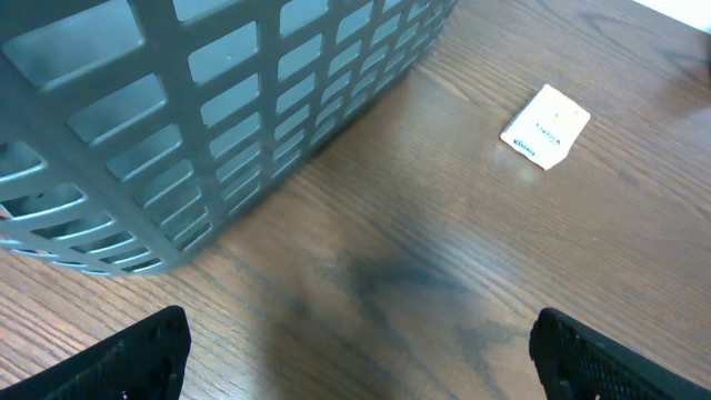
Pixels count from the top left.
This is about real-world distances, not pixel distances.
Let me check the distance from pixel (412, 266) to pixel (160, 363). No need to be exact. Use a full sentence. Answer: The estimated distance from pixel (160, 363) to pixel (412, 266) is 8 in.
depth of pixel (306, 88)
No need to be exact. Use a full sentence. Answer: The distance between the lens and pixel (306, 88) is 7 in.
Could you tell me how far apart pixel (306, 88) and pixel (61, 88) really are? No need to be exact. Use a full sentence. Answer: The Euclidean distance from pixel (306, 88) to pixel (61, 88) measures 4 in.
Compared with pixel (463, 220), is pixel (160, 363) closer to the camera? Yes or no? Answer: Yes.
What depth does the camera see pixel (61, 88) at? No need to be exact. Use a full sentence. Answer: Pixel (61, 88) sits 3 in from the camera.
